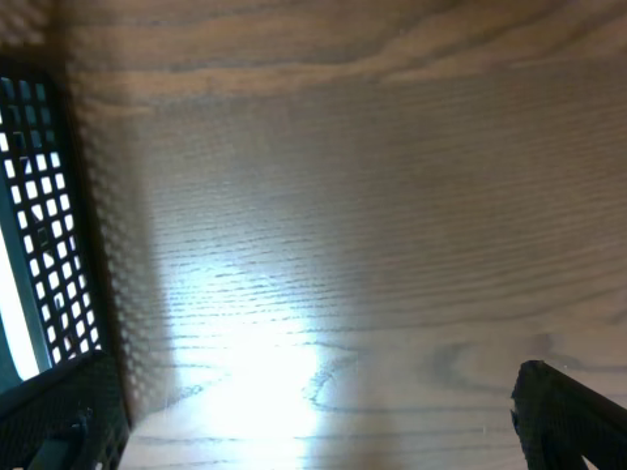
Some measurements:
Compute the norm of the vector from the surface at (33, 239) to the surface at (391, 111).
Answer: 8.1 inches
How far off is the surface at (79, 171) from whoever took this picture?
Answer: 10.3 inches
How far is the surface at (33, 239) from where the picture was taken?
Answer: 8.1 inches
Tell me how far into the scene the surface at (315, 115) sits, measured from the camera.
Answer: 10.1 inches
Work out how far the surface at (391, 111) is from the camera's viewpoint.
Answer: 10.1 inches
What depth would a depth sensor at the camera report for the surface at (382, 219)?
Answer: 10.8 inches
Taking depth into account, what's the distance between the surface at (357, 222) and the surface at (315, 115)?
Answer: 2.8 inches
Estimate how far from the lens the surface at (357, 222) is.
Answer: 10.8 inches
